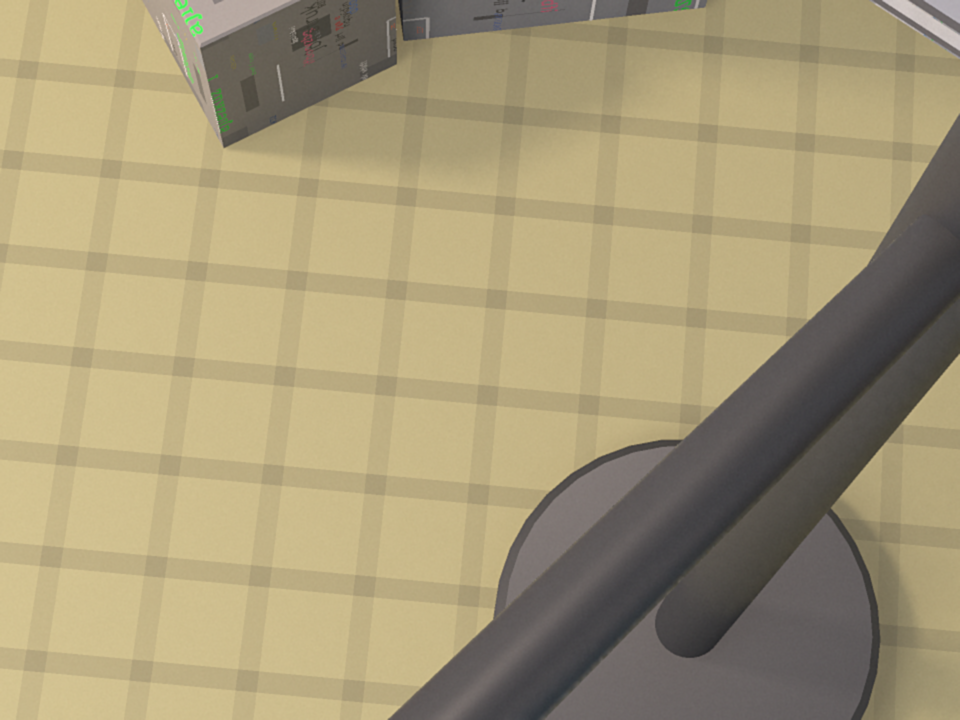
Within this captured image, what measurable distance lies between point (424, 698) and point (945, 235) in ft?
0.33

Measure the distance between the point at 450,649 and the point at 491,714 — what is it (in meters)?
0.40

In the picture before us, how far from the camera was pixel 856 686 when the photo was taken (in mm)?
594

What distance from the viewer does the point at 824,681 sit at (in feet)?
1.95

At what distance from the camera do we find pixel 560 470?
2.050 feet

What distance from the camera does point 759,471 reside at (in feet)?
0.79

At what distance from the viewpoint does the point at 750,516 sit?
436 millimetres

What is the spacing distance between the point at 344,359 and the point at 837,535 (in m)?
0.16

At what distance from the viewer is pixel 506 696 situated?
215 millimetres

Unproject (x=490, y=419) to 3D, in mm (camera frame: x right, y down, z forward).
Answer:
(3, 18, 629)

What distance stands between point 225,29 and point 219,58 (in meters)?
0.01

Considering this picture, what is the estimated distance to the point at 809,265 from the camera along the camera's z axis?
2.120ft

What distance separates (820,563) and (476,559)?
101 millimetres

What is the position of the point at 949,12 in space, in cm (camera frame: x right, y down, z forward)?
(14.9, -11.0, 65.8)

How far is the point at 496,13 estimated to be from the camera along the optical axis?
65.4 centimetres

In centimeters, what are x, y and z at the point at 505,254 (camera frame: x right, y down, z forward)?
(0.8, -3.3, 64.5)

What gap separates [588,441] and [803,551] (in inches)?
2.86

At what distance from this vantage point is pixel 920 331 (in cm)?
26.5
